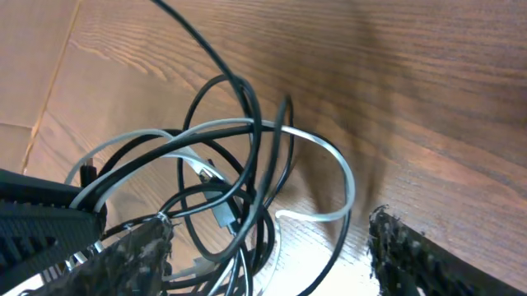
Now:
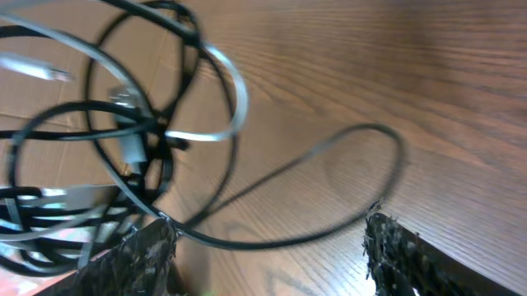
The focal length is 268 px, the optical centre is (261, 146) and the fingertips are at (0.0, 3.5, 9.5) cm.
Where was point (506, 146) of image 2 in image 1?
[405, 142]
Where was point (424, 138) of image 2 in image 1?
[337, 133]
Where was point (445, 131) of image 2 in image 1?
[356, 127]
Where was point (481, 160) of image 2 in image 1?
[385, 155]
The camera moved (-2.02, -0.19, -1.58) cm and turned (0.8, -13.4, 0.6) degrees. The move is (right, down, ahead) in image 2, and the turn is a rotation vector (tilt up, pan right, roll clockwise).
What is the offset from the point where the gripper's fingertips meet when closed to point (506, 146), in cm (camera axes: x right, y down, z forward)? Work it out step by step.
In image 1: (405, 142)
Lens distortion: small
Corrected for the turn = (405, 142) rotated by (-0.8, 13.4, -0.6) degrees = (499, 143)
Parallax in x = 499 - 506 = -7 px, too small to triangulate
Depth by eye ≈ 19.6 cm
Right of the camera ≈ 18.2 cm
Down from the camera ≈ 0.0 cm
From the fingertips = (right, down, depth) - fingertips = (18.2, 0.0, 19.6) - (0.0, 3.5, 9.5) = (18.2, -3.5, 10.1) cm
Would the fingertips close on that exact spot? no
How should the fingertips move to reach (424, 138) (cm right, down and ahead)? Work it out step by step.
In image 1: (337, 133)
Lens distortion: small
Corrected for the turn = (337, 133) rotated by (-0.8, 13.4, -0.6) degrees = (411, 134)
Parallax in x = 411 - 424 = -13 px
Pixels from centre = 411 - 261 = 150 px
Depth = (focal length * move right - pixels from centre * move ahead) / parallax = (268 * (-2.02) - 150 * (-1.58)) / (-13) = (-541.36 - (-237)) / (-13) = -304.36 / (-13) = 23.4 cm
Right of the camera ≈ 14.4 cm
Down from the camera ≈ -0.7 cm
From the fingertips = (right, down, depth) - fingertips = (14.4, -0.7, 23.4) - (0.0, 3.5, 9.5) = (14.4, -4.2, 13.9) cm
Would the fingertips close on that exact spot? no
